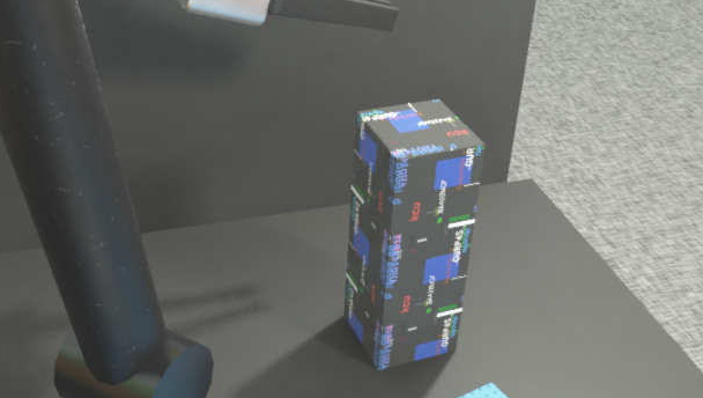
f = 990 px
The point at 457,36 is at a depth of 103.8 cm.
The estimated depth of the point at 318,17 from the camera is 78.1 cm.
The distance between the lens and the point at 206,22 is 94.1 cm.
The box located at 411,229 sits 74.8 cm from the camera.
